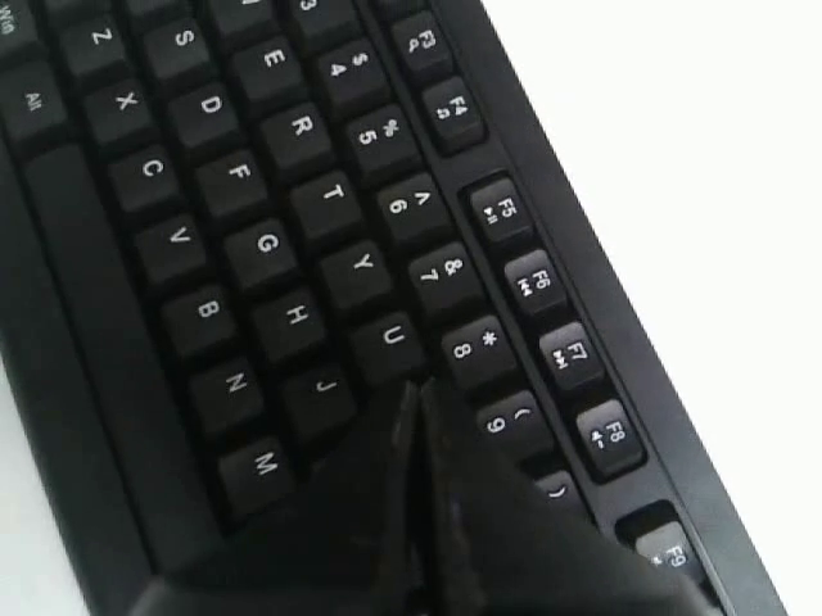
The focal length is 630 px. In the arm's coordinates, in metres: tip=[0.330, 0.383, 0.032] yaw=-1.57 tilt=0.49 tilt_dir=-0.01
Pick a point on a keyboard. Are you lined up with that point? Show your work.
Keyboard: at (284, 208)
Where the gripper would land: (414, 445)
Error right in the picture ≈ -0.032 m
Error up in the picture ≈ 0.054 m
Picture right, in the arm's axes = (cos(yaw), sin(yaw)) = (cos(-1.57), sin(-1.57)) = (0.001, -1.000)
Picture up, in the arm's axes = (-sin(yaw), cos(yaw)) = (1.000, 0.001)
Move = error right · picture right + error up · picture up = -0.032 · (0.001, -1.000) + 0.054 · (1.000, 0.001) = (0.054, 0.032) m
Target = tip + move = (0.330, 0.383) + (0.054, 0.032) = (0.384, 0.415) m
Length of the move = √(0.054² + 0.032²) = 0.063 m
Lined up (within 0.02 m)? 0.063 ≥ 0.02, so no
